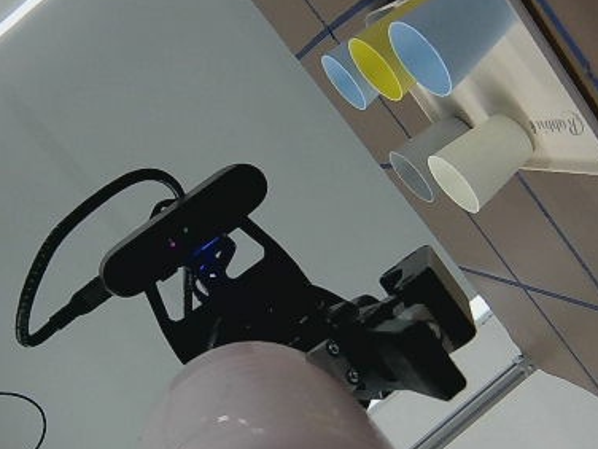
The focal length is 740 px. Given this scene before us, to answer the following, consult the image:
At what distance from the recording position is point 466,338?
0.803ft

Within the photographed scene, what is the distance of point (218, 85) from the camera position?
7.956 ft

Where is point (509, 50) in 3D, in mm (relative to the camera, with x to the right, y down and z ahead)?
(187, -155, 697)

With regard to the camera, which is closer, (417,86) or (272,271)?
(272,271)

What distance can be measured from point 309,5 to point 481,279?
557 millimetres

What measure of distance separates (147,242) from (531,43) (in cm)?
44.7

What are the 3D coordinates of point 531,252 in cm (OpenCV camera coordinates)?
(30.6, 3.8, 101.0)

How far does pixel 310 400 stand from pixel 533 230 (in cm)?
85.2

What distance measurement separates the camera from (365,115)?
3.924ft

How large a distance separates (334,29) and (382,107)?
136mm

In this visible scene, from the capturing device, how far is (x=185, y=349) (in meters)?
0.346

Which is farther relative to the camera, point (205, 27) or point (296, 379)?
point (205, 27)

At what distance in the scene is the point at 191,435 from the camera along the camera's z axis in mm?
141

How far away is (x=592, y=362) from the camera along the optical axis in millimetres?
1122

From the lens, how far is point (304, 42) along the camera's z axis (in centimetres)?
117.5

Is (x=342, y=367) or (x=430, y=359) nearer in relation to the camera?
(x=430, y=359)

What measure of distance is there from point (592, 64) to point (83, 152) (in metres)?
1.960

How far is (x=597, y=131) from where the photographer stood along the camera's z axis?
0.659m

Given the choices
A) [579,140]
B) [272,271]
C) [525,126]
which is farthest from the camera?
[525,126]

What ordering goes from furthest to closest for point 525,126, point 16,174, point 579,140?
point 16,174
point 525,126
point 579,140

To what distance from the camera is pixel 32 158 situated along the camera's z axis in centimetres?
230.6

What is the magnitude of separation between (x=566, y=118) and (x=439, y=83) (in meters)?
0.125

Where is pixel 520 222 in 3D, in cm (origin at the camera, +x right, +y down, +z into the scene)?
(27.7, -0.2, 96.4)
